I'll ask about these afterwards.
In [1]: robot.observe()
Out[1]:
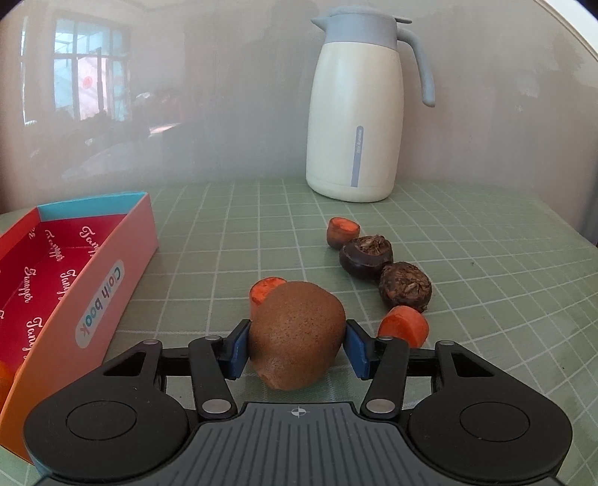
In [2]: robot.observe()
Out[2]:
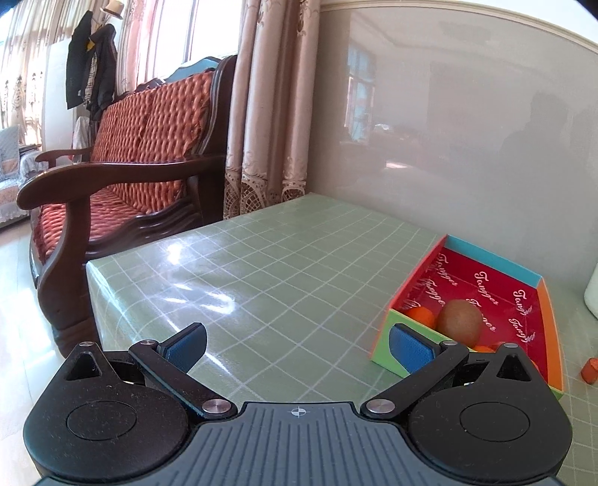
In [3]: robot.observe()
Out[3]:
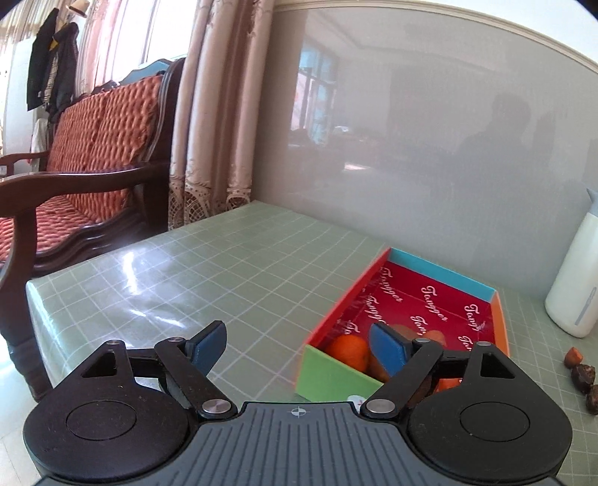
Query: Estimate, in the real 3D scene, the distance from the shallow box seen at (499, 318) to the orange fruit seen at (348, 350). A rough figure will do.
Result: around 7 in
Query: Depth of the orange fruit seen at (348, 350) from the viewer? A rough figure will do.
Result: around 8 in
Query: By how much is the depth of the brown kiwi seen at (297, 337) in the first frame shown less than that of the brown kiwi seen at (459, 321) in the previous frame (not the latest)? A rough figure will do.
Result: 3 in
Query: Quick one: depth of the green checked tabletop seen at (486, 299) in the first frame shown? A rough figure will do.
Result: around 8 in
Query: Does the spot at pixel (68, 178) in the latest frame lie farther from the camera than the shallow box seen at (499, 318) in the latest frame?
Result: yes
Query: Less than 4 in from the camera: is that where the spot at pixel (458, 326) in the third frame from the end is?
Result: no
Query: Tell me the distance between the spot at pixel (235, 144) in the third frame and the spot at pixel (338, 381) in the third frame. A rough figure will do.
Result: around 23 in
